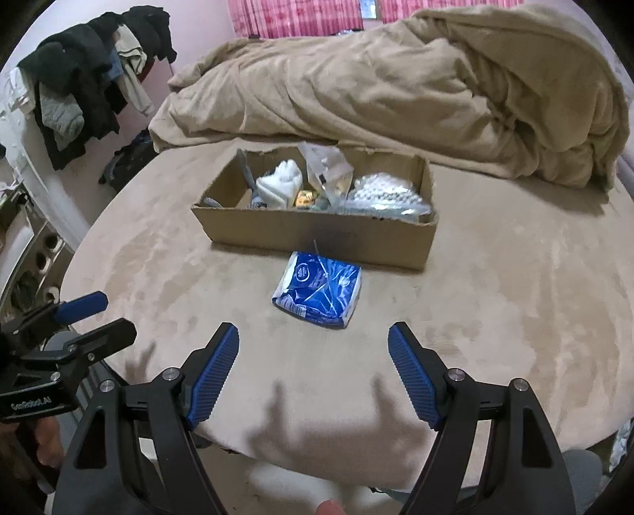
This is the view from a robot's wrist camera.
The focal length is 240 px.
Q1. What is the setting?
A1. It is a bedroom, with things set out on a beige-covered bed.

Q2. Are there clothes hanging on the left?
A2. Yes, several dark and grey ones.

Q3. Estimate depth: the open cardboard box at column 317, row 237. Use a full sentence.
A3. The photo places the open cardboard box at column 317, row 237 at a depth of 0.229 metres.

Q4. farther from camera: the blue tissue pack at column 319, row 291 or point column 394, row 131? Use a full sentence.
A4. Of the blue tissue pack at column 319, row 291 and point column 394, row 131, the more distant from the viewpoint is point column 394, row 131.

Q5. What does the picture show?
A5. Black gripper arms with blue pads reach toward a blue plastic packet and an open cardboard box of assorted items on a bed with a rumpled tan blanket.

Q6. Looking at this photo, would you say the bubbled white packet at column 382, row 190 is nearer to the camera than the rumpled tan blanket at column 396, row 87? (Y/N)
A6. Y

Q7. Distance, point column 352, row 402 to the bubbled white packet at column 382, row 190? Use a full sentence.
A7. The actual distance between point column 352, row 402 and the bubbled white packet at column 382, row 190 is close to 0.197 metres.

